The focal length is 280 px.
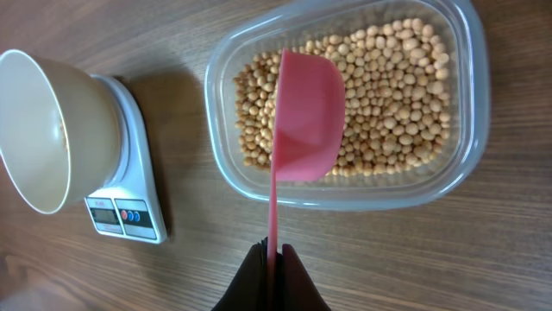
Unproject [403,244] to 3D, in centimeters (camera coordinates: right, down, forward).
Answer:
(10.2, 6.9, 21.7)

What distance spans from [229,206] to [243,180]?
0.11 metres

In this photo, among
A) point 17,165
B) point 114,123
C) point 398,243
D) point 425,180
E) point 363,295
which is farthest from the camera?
point 17,165

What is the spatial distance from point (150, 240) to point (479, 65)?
0.37m

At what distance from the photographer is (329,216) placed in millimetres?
244

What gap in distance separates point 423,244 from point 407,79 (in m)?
0.13

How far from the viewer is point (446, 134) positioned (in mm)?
154

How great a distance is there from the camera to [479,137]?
12.4 centimetres

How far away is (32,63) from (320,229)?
33.7cm

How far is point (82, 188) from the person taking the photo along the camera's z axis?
27.4cm

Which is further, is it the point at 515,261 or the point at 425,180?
the point at 515,261

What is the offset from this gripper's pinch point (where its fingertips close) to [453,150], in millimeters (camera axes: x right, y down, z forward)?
(90, -37, 43)

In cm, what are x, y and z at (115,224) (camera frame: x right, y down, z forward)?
(-22.2, 9.7, 39.0)

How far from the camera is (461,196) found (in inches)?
7.57

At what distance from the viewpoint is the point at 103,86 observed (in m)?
0.32

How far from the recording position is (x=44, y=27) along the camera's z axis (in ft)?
1.41

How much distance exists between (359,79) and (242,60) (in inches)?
3.08

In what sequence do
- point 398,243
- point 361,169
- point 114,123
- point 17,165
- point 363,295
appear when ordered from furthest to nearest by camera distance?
point 17,165
point 114,123
point 363,295
point 398,243
point 361,169

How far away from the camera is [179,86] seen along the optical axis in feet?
1.01

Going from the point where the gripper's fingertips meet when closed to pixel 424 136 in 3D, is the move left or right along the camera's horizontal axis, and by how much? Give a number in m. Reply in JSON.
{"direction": "right", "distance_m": 0.089}

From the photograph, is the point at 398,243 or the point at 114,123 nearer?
the point at 398,243

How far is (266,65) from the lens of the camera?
18.9 centimetres

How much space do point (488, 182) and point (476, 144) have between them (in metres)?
0.08

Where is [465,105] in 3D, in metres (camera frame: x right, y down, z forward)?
(0.089, -0.023, 0.128)

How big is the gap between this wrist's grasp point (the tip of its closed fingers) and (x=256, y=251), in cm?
1.3

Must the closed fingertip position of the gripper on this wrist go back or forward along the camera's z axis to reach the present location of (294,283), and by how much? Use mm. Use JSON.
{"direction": "back", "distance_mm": 29}

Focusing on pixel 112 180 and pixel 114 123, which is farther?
pixel 112 180
